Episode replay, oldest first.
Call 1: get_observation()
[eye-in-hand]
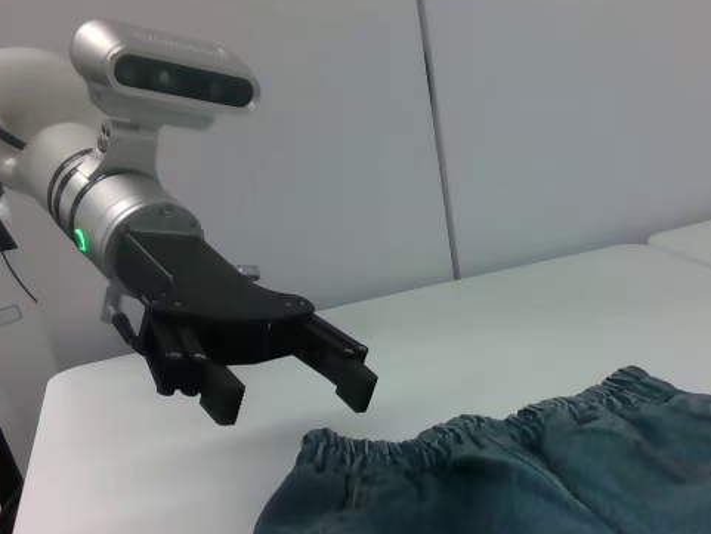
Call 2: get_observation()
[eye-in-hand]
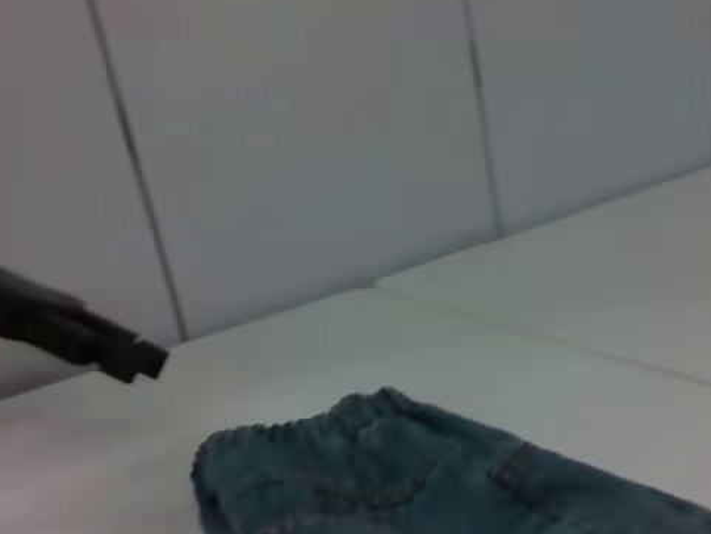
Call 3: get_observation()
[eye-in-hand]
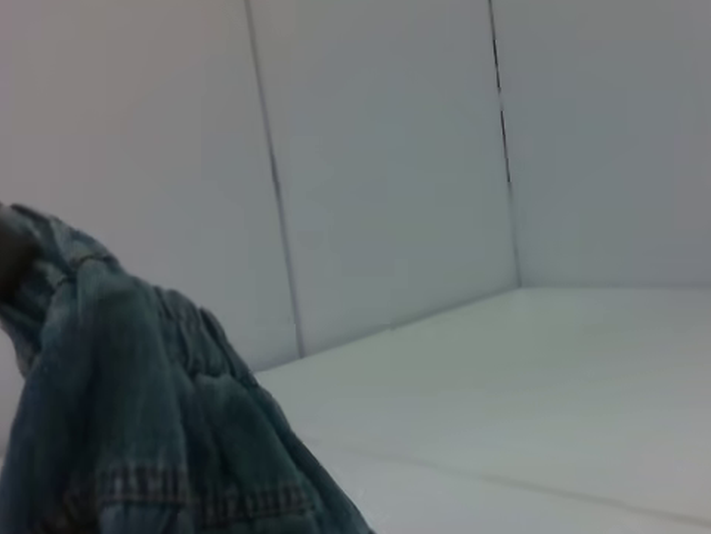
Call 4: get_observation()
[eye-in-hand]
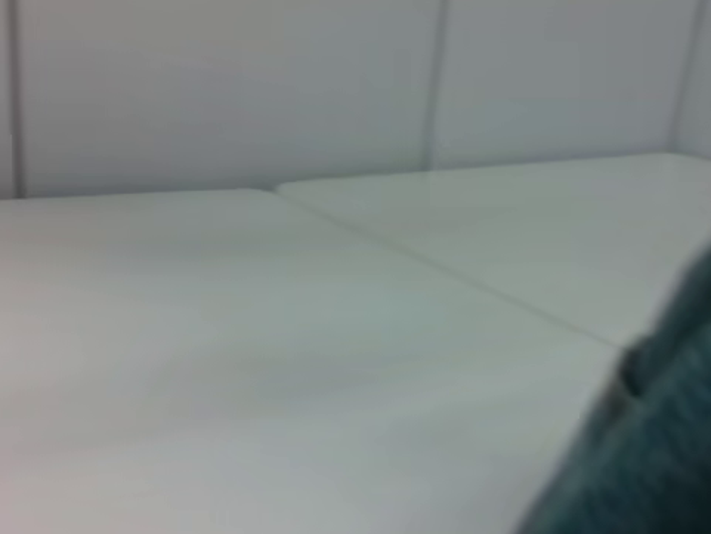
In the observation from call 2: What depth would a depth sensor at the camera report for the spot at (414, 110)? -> about 97.2 centimetres
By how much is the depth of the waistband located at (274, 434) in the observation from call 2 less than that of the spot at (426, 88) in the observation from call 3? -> 60.7 centimetres
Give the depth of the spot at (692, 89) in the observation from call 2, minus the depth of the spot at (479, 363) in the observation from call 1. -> 47.6 centimetres
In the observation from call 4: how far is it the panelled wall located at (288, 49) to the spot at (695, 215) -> about 39.7 centimetres
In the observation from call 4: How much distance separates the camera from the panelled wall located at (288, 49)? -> about 78.0 centimetres
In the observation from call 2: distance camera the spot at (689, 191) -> about 108.4 centimetres
